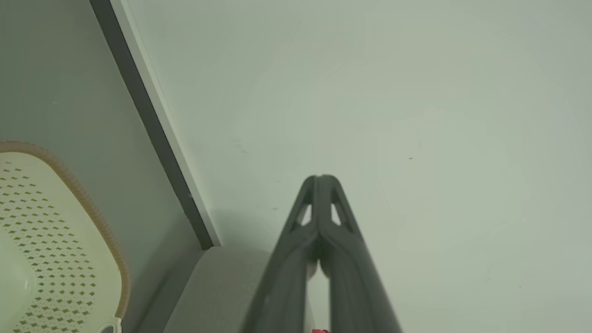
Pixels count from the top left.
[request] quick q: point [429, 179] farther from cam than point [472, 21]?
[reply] yes
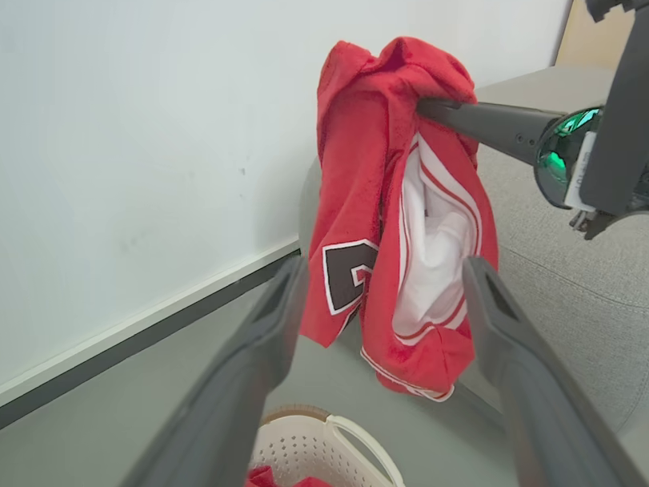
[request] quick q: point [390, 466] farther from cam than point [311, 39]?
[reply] no
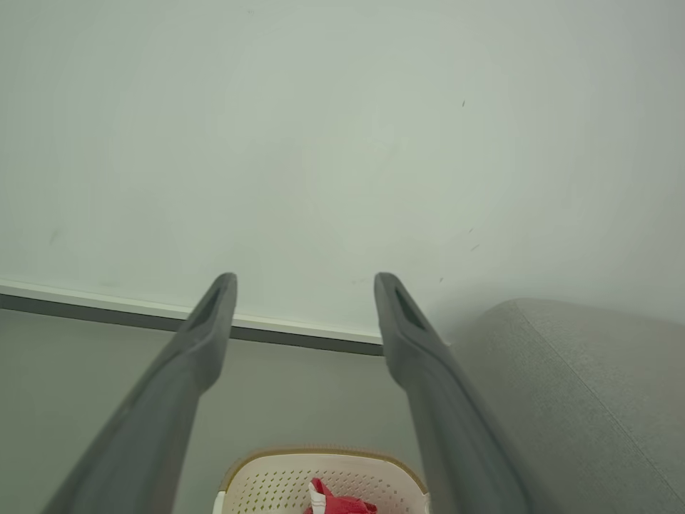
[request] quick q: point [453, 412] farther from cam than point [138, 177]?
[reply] no
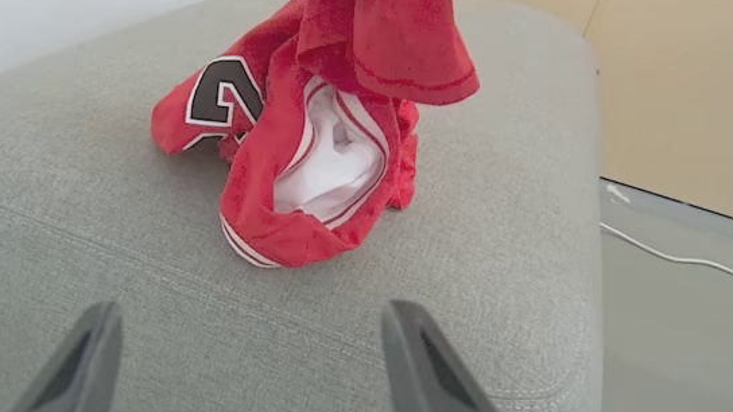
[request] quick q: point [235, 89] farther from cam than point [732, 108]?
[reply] no
